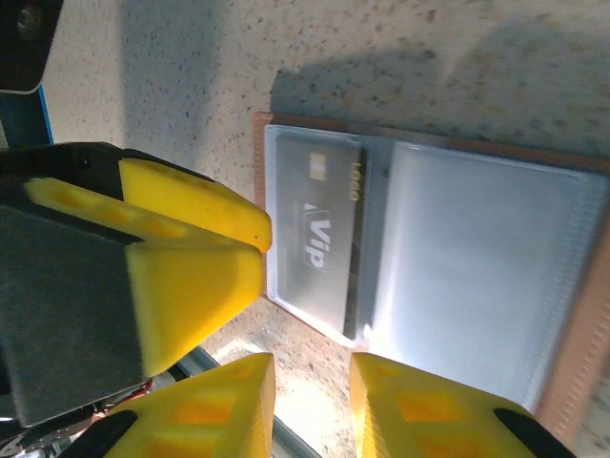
What depth would a depth sensor at the camera report for the dark credit card at <319, 239> in centimeters? Just the number.
=> 16.6
Guess how far the spot at <482, 172> is from the lens. Measure in centimeters. Just the number.
=> 11.2
What's the extra depth of the spot at <330, 190> beyond the spot at <443, 157> in centimeters? Just the number.
=> 3.6
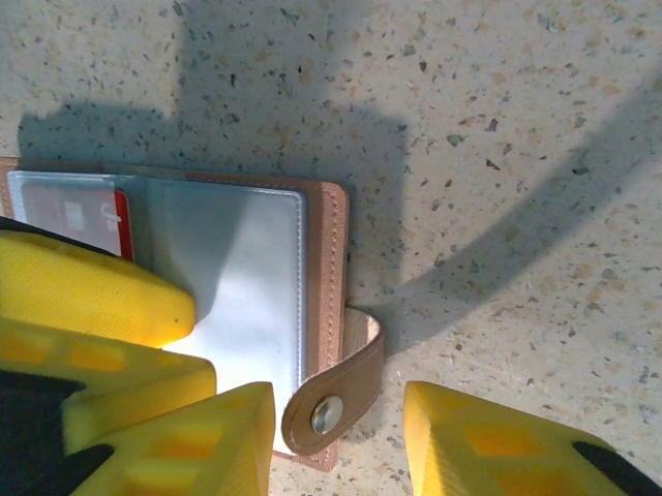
What depth would a depth sensor at the camera report for the speckled table at <497, 155> in centimeters? Just the number.
=> 10.6
Guess how far the pocketed red card at <82, 216> is from the lens. Measure in centimeters. Just the number.
=> 15.0
What's the extra depth of the spot at <112, 164> beyond the spot at <491, 237> in centimeters? Just the number.
=> 4.4
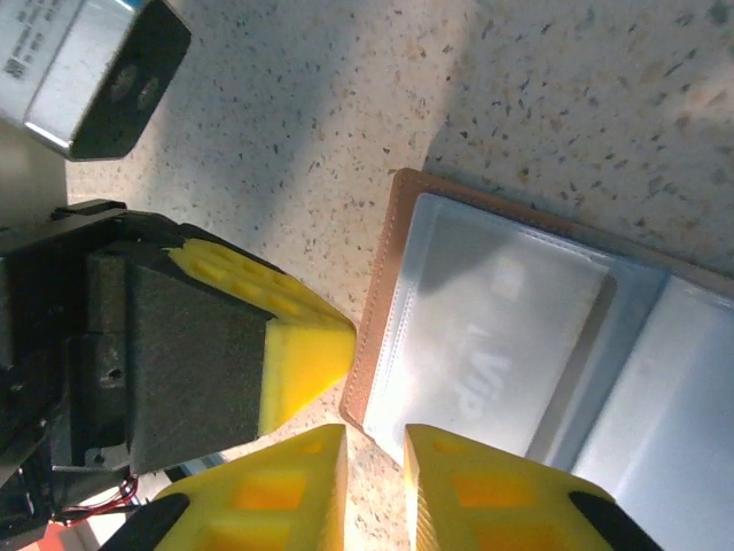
What depth would a depth sensor at the camera report for the pale card marked VIP at <493, 357> in centimeters? Just the number.
=> 12.9
Guess how far the spot at <80, 37> is from the lens. Measure in centimeters. Just the number.
=> 9.2
